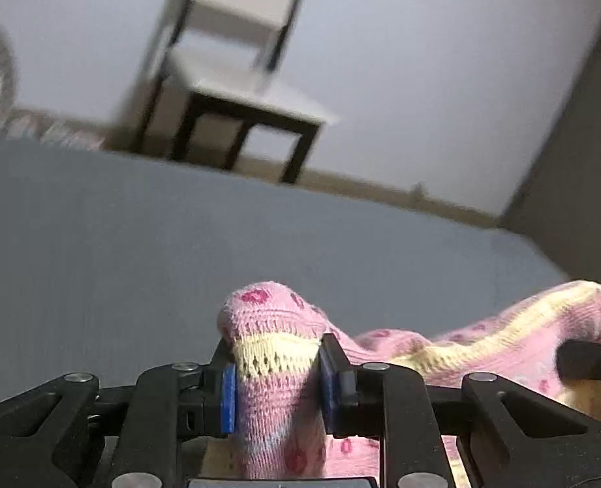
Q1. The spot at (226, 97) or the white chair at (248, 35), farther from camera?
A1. The white chair at (248, 35) is further away.

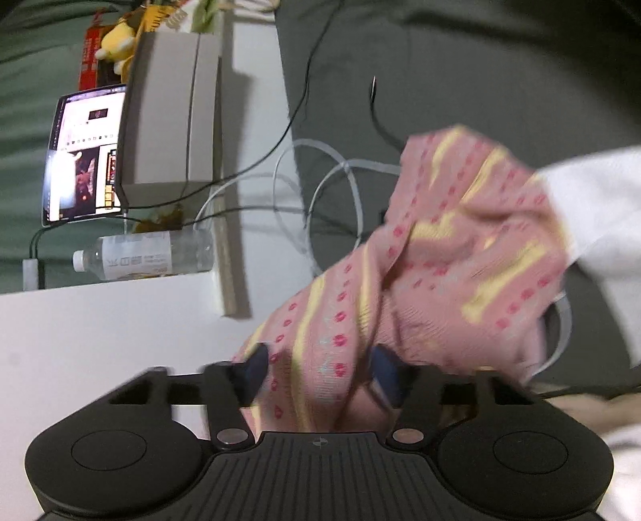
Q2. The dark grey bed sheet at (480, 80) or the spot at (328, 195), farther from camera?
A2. The spot at (328, 195) is further away.

